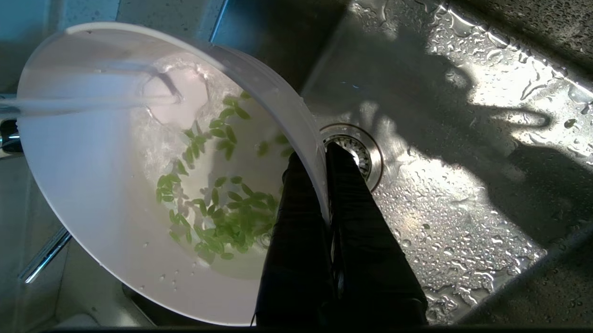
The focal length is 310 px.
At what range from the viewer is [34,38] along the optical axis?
0.751 ft

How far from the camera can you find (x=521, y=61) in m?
0.315

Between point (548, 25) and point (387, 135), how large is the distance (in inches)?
7.52

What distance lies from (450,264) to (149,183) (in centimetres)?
39.6

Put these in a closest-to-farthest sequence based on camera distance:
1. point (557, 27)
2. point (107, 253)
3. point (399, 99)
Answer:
point (107, 253) → point (557, 27) → point (399, 99)

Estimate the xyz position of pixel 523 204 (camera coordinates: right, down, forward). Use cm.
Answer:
(26.5, 4.5, 35.2)

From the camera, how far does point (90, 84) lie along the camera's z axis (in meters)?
0.133

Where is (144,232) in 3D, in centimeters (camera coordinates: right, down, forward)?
(-7.7, 3.4, 15.5)

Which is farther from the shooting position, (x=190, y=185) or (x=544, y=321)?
(x=544, y=321)

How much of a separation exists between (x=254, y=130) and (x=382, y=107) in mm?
284

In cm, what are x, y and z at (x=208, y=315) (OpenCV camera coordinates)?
(-4.1, 6.9, 14.1)

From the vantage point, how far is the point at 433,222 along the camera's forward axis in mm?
406

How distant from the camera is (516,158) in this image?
343mm

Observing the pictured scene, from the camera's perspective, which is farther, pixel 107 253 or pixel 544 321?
pixel 544 321

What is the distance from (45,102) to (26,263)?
34.5cm

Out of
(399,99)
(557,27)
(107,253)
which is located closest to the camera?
(107,253)

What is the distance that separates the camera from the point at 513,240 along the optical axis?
365 millimetres

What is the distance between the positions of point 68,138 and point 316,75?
12.80 inches

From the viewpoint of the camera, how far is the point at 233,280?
0.153 metres

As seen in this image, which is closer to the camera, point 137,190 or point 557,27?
point 137,190

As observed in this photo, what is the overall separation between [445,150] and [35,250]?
1.669ft

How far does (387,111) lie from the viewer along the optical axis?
15.47 inches

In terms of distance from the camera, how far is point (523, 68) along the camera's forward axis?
31.6 centimetres
